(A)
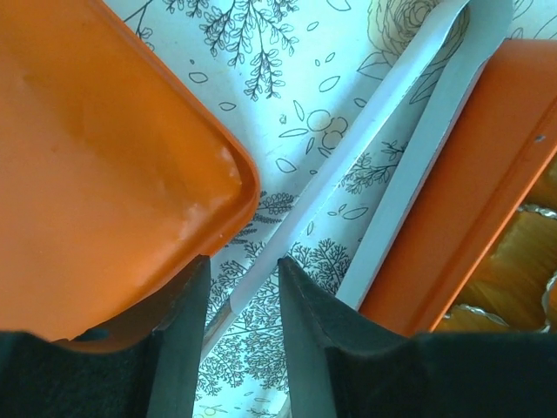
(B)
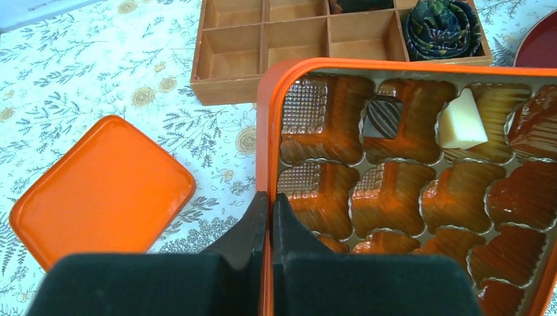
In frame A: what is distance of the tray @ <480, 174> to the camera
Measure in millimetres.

118 mm

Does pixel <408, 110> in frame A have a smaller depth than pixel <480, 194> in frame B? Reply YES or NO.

YES

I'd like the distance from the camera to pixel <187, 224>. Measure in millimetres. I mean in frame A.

163 mm

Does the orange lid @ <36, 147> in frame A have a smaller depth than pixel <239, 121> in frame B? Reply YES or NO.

YES

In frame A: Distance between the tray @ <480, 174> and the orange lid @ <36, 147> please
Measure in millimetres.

161 mm

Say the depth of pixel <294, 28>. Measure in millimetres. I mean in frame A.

136 mm

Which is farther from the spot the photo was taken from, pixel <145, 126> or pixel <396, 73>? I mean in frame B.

pixel <145, 126>

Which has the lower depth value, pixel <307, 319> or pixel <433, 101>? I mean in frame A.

pixel <307, 319>

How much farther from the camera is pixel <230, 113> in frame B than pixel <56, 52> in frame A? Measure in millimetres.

263 mm

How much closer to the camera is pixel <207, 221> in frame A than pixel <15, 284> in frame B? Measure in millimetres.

171 mm

